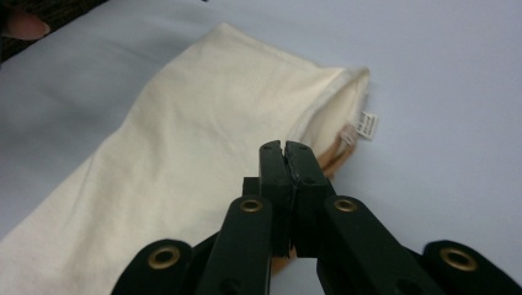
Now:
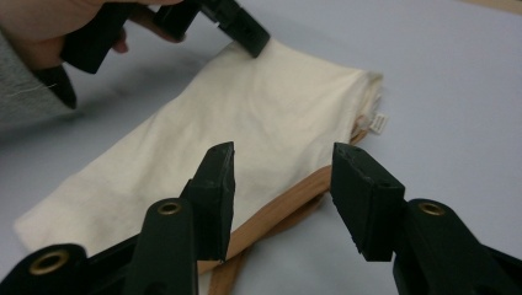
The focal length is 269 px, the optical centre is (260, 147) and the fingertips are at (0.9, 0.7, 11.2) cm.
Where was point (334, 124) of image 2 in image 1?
[315, 135]
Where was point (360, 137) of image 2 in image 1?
[347, 153]
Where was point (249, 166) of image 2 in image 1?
[214, 207]
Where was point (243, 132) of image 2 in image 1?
[203, 157]
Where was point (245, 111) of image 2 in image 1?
[204, 127]
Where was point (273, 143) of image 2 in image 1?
[242, 165]
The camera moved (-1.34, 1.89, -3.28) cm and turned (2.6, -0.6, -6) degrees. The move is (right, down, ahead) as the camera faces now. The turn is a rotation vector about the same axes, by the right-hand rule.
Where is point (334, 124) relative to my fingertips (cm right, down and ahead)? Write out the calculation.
Match in image 1: (315, 135)
Lens distortion: small
With the camera's turn undone = (315, 135) rotated by (-2.6, 0.6, 6) degrees = (318, 153)
Disparity in y = 153 - 124 = 29 px
Pixels from centre = 153 - 147 = 6 px
Depth = (focal length · move down - pixels from centre · move ahead) / disparity = (269 · 1.89 - 6 · (-3.28)) / 29 = (508.41 - (-19.68)) / 29 = 528.09 / 29 = 18.2 cm
Right of the camera = (x - centre x) · depth / focal length = (334 - 260) · 18.2 / 269 = 5.0 cm
Down from the camera = (y - centre y) · depth / focal length = (124 - 147) · 18.2 / 269 = -1.6 cm
From the fingertips = (right, down, depth) - fingertips = (5.0, -1.6, 18.2) - (0.9, 0.7, 11.2) = (4.1, -2.3, 7.0) cm
Between the fingers? no
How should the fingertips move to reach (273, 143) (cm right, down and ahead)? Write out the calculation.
Match in image 1: (242, 165)
Lens distortion: small
With the camera's turn undone = (242, 165) rotated by (-2.6, 0.6, 6) degrees = (242, 175)
Disparity in y = 175 - 143 = 32 px
Pixels from centre = 175 - 147 = 28 px
Depth = (focal length · move down - pixels from centre · move ahead) / disparity = (269 · 1.89 - 28 · (-3.28)) / 32 = (508.41 - (-91.84)) / 32 = 600.25 / 32 = 18.8 cm
Right of the camera = (x - centre x) · depth / focal length = (273 - 260) · 18.8 / 269 = 0.9 cm
Down from the camera = (y - centre y) · depth / focal length = (143 - 147) · 18.8 / 269 = -0.3 cm
From the fingertips = (right, down, depth) - fingertips = (0.9, -0.3, 18.8) - (0.9, 0.7, 11.2) = (0.0, -1.0, 7.6) cm
Between the fingers? no
